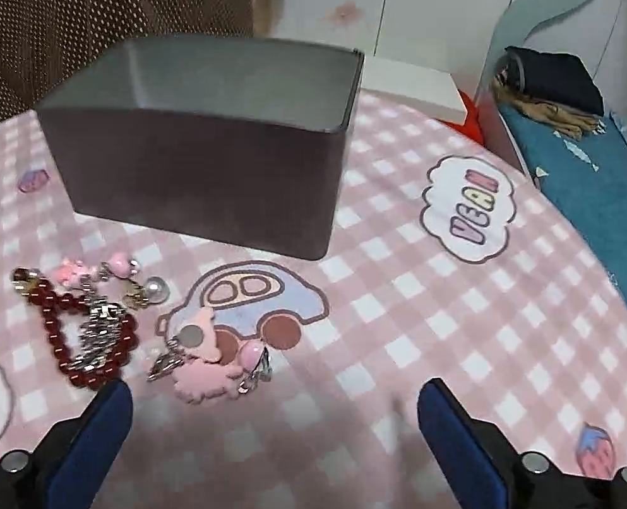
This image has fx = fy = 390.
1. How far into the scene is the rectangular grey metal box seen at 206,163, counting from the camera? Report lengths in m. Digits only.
0.146
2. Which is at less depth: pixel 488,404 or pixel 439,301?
pixel 488,404
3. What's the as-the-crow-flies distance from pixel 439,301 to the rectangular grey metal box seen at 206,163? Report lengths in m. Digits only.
0.116
